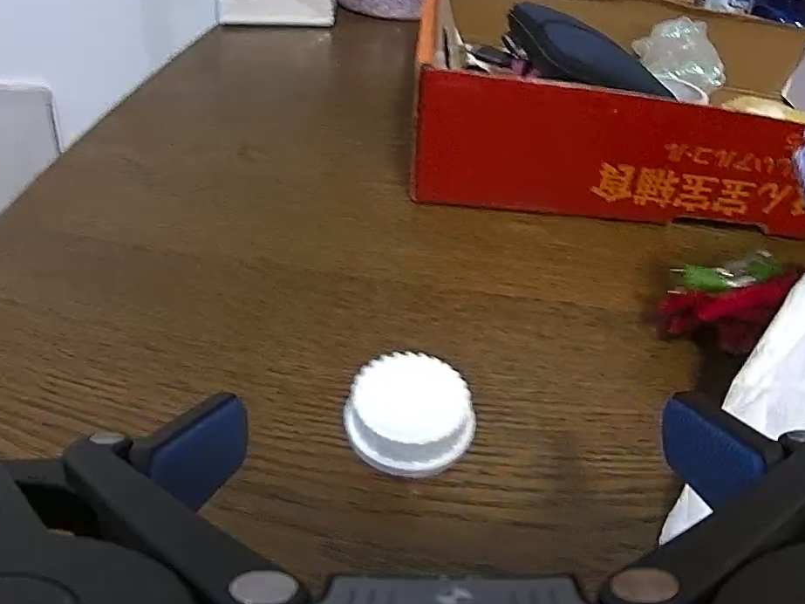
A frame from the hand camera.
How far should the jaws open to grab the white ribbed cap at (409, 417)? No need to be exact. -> 4cm.
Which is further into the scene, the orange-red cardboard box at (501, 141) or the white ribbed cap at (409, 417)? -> The orange-red cardboard box.
